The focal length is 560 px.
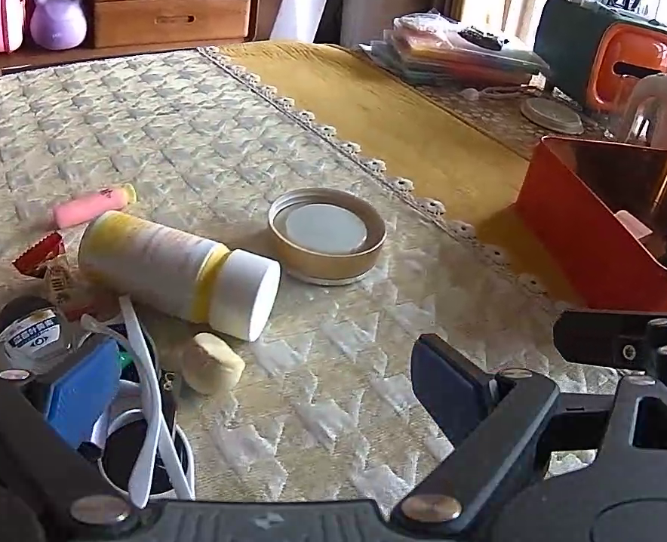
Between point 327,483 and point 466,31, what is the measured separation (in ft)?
2.056

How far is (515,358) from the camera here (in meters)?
0.323

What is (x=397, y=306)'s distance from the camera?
34.6cm

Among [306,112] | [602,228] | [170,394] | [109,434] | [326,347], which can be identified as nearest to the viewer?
[109,434]

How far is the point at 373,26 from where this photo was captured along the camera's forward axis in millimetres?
1854

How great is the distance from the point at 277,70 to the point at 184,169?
26.0cm

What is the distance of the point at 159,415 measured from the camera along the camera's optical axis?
229mm

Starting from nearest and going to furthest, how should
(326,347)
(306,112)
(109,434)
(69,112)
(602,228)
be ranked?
(109,434)
(326,347)
(602,228)
(69,112)
(306,112)

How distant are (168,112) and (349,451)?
376 millimetres

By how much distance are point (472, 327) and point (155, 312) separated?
18.8 cm

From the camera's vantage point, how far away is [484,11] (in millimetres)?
1673

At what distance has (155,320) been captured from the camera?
0.302m

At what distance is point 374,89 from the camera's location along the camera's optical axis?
628 millimetres

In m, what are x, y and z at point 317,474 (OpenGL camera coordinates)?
(-0.006, -0.093, -0.246)

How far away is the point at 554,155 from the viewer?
407mm

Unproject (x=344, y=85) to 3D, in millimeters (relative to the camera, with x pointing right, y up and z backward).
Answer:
(15, 210, -621)

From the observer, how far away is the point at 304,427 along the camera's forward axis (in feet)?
0.871

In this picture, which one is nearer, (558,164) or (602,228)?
(602,228)

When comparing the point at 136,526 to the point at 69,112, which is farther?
the point at 69,112

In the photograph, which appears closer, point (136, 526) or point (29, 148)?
point (136, 526)

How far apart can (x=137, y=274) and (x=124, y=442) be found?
0.094m

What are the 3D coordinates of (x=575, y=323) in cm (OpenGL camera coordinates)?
(8.6, -2.0, -18.8)

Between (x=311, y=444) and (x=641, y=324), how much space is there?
159 mm
